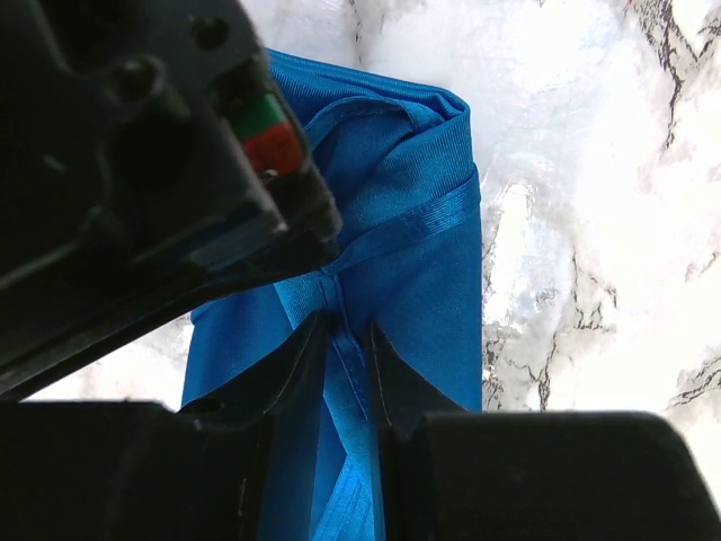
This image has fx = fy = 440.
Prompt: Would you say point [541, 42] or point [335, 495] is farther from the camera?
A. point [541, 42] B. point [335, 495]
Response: B.

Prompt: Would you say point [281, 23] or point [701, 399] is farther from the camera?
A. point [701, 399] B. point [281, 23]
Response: A.

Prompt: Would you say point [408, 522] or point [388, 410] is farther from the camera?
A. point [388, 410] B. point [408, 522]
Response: A.

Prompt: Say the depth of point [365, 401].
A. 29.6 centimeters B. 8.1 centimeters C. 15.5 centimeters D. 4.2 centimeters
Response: C.

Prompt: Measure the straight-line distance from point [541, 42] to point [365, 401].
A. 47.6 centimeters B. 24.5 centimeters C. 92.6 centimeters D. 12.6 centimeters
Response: D.

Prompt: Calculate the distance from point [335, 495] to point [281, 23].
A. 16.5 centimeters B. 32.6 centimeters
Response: A.

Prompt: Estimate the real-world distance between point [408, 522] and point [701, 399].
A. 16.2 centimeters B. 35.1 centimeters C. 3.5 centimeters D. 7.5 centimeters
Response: A.

